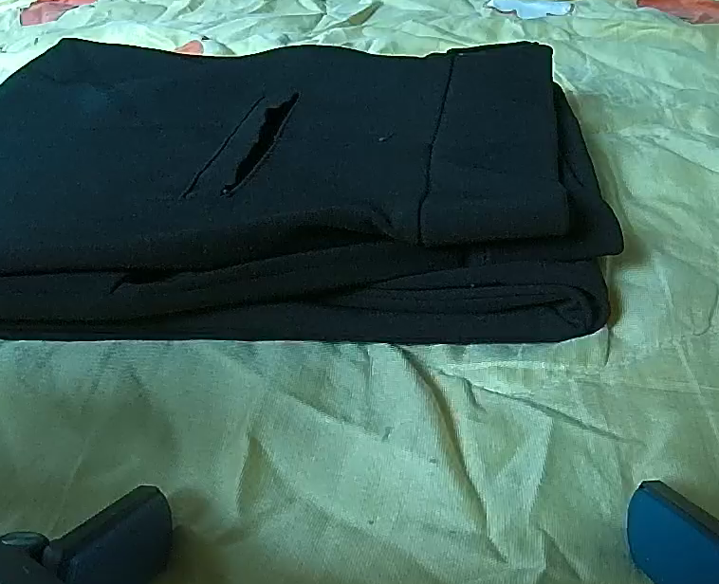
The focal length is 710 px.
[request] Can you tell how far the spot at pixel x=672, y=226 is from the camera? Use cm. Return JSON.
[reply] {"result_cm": 23.9}
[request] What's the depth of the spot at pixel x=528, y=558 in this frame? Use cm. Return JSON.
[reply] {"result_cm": 13.7}
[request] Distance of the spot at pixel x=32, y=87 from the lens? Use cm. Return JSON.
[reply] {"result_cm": 32.2}
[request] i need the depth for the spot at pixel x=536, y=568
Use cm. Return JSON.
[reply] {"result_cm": 13.4}
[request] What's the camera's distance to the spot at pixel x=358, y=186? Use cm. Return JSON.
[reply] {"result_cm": 21.5}
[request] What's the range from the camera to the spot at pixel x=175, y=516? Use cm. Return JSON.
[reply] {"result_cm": 15.1}
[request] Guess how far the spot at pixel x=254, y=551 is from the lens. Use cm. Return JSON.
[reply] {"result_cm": 14.2}
